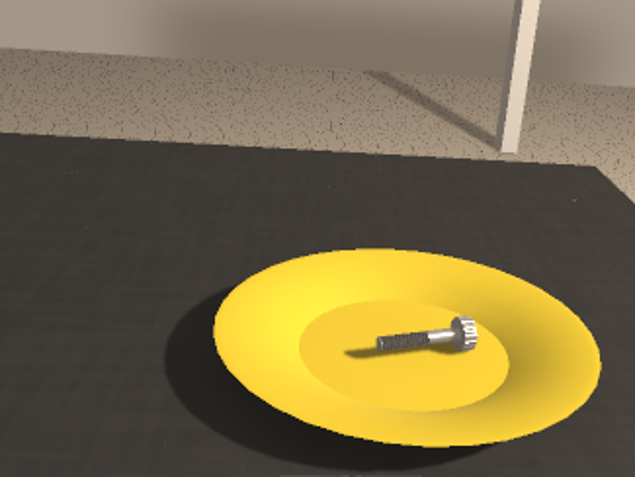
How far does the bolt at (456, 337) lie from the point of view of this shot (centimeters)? approximately 30.6 centimeters
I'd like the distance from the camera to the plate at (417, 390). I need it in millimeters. approximately 284 millimeters
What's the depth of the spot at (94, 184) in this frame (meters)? approximately 0.489 meters
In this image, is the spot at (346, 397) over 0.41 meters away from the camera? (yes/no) no
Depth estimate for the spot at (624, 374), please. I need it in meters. approximately 0.307 meters
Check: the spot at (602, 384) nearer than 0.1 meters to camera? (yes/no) no
